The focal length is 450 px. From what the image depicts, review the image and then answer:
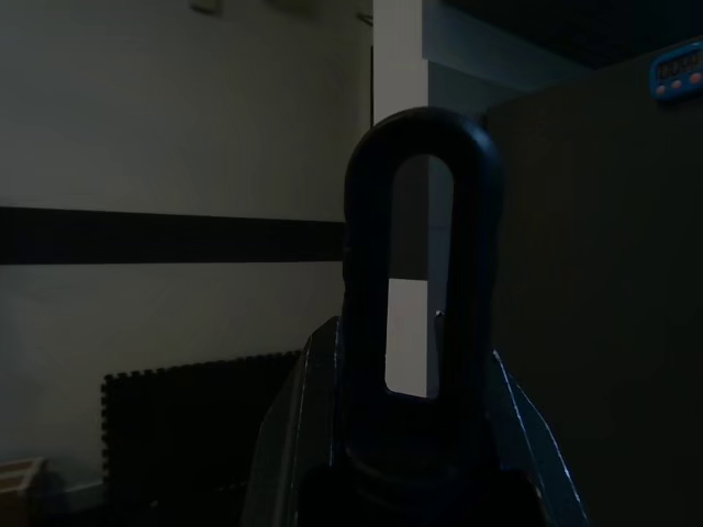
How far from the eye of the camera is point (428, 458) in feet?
0.23

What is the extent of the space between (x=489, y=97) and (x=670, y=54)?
38.2 centimetres

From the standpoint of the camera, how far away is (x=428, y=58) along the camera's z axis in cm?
80.3

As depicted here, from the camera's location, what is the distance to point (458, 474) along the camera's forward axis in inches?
2.64

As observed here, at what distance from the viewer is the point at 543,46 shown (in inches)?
35.81

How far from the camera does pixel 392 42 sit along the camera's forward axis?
86.4cm

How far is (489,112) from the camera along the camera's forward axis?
2.779 ft

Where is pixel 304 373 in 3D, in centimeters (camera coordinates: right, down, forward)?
(-0.8, 1.9, 7.5)

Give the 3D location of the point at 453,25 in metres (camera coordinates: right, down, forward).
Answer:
(0.181, -0.438, 0.826)

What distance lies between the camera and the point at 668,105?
21.96 inches

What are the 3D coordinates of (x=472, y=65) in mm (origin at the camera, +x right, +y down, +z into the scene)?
(223, -373, 846)

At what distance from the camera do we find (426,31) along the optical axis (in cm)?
80.2

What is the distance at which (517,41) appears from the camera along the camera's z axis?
0.89m
